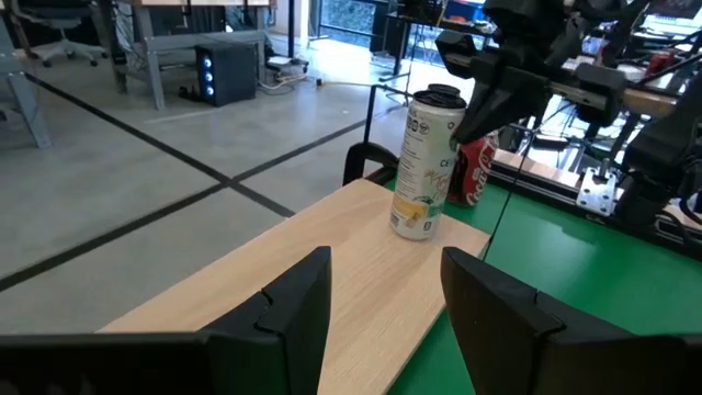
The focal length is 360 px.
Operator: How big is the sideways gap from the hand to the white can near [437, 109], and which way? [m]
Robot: Just about 0.071 m right.
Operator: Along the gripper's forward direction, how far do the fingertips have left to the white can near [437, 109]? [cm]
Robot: Approximately 26.5 cm.
